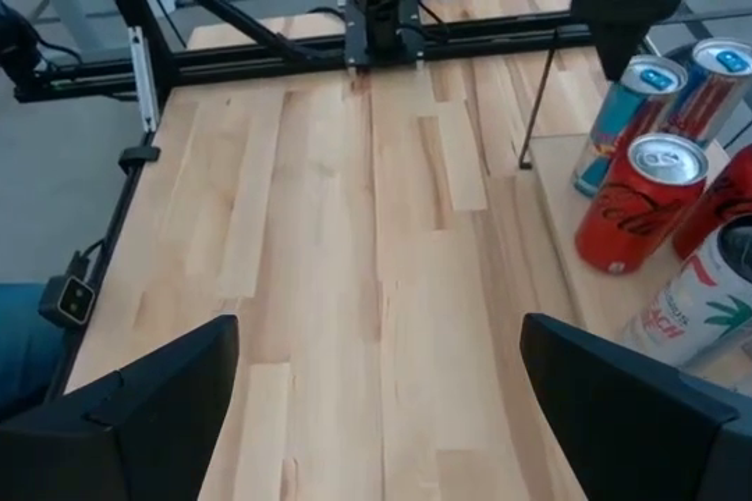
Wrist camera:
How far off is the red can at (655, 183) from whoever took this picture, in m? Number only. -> 0.327
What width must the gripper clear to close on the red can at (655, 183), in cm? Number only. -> 6.5
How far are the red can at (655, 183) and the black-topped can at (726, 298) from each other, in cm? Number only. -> 10.5
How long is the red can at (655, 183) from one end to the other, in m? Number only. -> 0.126
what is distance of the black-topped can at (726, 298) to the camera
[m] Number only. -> 0.256
